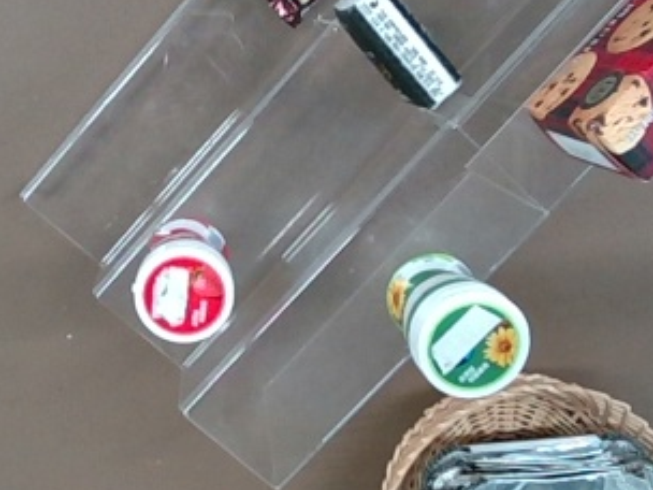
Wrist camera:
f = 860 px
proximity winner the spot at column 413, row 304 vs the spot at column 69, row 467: The spot at column 413, row 304
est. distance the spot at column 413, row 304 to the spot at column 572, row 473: 29.4 centimetres
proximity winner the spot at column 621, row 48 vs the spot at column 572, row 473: The spot at column 621, row 48
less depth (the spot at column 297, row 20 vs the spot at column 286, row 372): The spot at column 297, row 20
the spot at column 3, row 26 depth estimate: 56.2 centimetres
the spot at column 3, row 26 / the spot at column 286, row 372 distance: 31.3 centimetres
